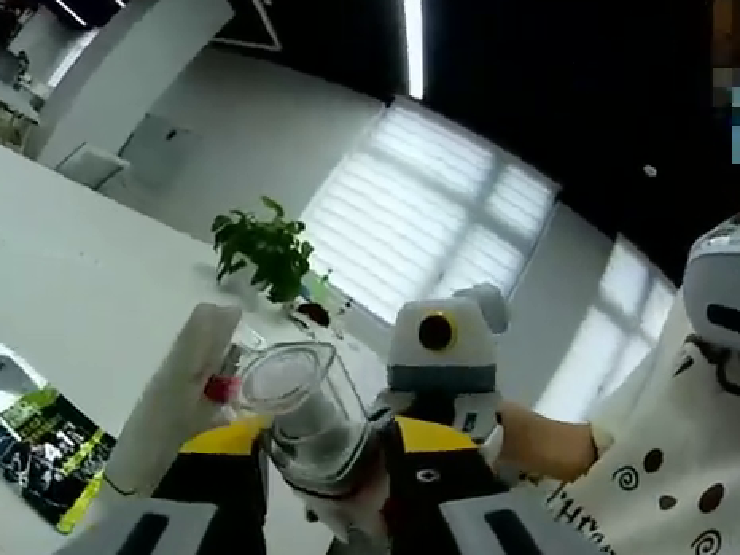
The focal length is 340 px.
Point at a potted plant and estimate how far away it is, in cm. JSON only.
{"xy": [266, 248], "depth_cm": 102.8}
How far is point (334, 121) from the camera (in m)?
2.873
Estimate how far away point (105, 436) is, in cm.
21.9
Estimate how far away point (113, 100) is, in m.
2.121
